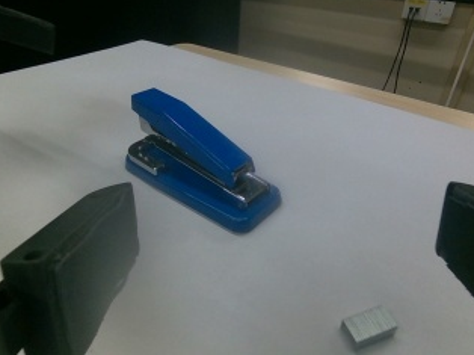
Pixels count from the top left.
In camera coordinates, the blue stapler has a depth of 24.6cm.
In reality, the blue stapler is 5.7cm wide.
